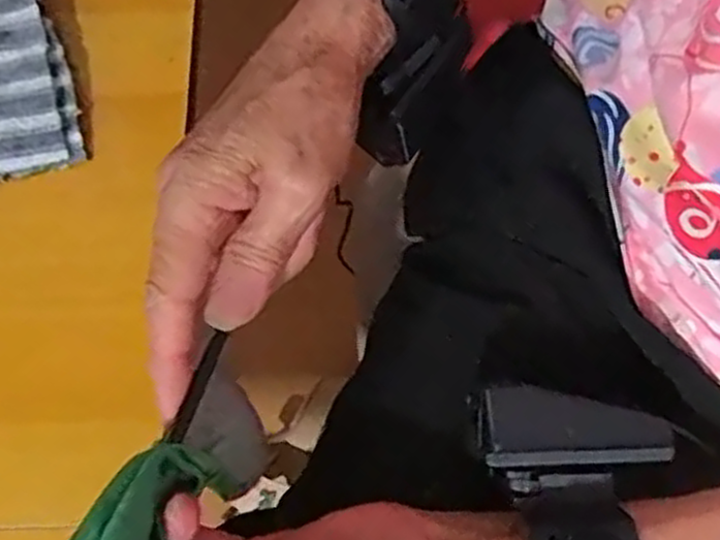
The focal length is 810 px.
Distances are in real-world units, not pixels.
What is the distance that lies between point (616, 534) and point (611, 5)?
229 mm

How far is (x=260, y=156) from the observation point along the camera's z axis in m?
0.276

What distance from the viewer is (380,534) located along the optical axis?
9.81 inches

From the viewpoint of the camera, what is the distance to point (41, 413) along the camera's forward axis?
0.332m

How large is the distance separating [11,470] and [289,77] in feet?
0.619

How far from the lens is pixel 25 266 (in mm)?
354

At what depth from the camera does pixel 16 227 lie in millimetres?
359

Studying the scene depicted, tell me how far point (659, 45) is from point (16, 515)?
0.301 m

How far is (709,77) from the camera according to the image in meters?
0.273

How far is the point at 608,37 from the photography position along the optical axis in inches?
13.36

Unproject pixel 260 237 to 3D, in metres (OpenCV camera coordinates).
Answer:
(-0.034, -0.010, 0.286)

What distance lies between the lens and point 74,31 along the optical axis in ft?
1.314

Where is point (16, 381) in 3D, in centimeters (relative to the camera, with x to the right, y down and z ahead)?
(-14.1, 4.7, 33.8)

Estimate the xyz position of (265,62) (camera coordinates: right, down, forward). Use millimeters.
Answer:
(-32, -71, 291)

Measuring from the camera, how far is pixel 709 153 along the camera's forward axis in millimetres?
265
